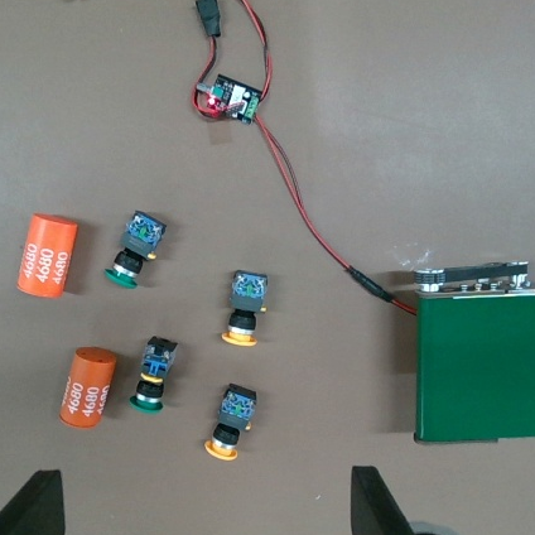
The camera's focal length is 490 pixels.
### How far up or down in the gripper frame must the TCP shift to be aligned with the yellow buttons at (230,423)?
In gripper coordinates, the vertical correction needed to align with the yellow buttons at (230,423) is 4.4in down.

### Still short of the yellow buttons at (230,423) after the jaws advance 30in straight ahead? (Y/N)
N

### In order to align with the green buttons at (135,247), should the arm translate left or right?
To center on the green buttons at (135,247), the arm must translate left.

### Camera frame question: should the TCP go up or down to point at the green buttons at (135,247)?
Per the wrist feed, pointing the jaws at the green buttons at (135,247) needs a move up.

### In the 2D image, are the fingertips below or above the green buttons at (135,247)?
The fingertips appear below the green buttons at (135,247) in the 2D image.

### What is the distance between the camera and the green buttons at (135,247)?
Looking through the camera, the green buttons at (135,247) are about 20.0in away.

